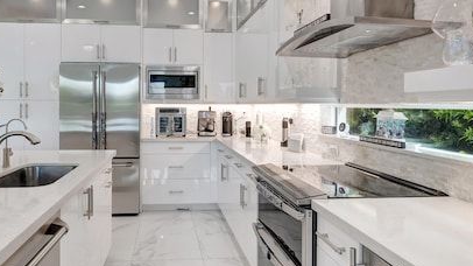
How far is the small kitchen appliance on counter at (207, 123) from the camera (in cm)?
433.6
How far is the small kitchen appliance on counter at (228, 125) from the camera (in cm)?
425.8
